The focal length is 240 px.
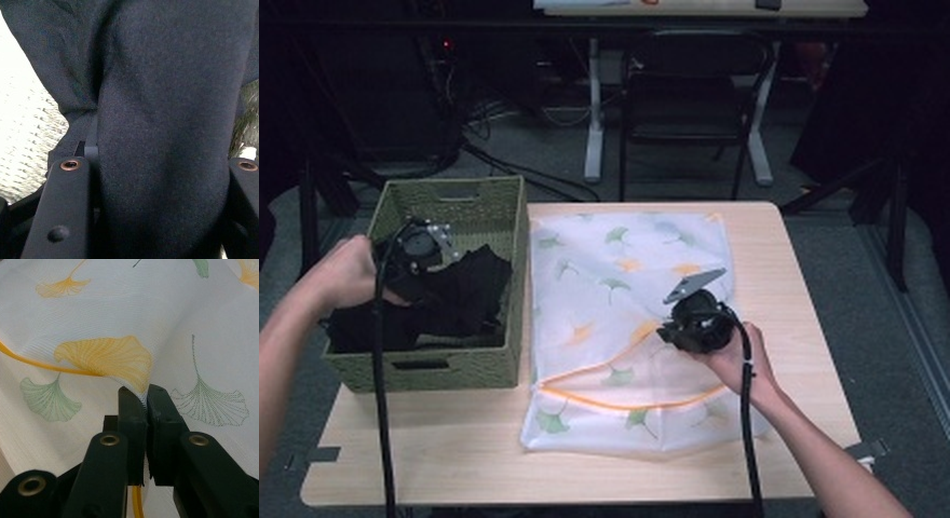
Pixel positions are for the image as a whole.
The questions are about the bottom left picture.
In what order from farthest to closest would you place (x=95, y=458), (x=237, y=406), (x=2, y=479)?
(x=237, y=406) → (x=2, y=479) → (x=95, y=458)

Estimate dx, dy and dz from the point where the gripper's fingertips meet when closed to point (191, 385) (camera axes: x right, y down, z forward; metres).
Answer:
(0.048, -0.009, 0.087)

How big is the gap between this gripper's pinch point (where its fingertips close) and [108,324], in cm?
8.8

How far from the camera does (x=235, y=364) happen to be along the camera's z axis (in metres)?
0.21

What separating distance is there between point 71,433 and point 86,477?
129mm

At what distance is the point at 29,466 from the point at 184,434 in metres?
0.14

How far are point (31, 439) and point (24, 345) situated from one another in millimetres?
75

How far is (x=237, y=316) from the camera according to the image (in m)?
0.23

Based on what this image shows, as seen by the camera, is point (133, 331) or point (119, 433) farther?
point (133, 331)

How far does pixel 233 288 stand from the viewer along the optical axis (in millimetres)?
242

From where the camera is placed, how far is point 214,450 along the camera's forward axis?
6.6 centimetres

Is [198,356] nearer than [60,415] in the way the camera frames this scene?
No

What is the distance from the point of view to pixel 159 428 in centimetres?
7.6

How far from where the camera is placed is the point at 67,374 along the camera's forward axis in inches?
7.57

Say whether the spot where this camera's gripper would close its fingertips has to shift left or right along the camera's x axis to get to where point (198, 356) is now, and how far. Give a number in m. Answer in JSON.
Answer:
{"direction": "right", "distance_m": 0.057}

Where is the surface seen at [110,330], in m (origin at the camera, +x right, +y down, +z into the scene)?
(-0.014, -0.043, 0.176)

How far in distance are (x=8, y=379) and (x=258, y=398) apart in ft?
0.68

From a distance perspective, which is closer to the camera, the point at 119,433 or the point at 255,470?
the point at 119,433

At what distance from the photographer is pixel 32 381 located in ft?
0.63

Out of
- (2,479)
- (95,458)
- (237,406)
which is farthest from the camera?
(237,406)

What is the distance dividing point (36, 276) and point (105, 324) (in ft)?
0.31

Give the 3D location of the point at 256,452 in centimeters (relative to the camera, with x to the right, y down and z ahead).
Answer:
(9.7, 4.9, 18.3)

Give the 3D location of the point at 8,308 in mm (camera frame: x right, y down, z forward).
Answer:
(-107, -71, 200)

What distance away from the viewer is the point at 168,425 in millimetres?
76

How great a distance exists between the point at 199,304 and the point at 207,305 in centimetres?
1.0

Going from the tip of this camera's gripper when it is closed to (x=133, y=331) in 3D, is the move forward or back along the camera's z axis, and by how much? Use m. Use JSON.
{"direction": "forward", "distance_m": 0.061}

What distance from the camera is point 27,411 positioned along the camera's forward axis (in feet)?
0.60
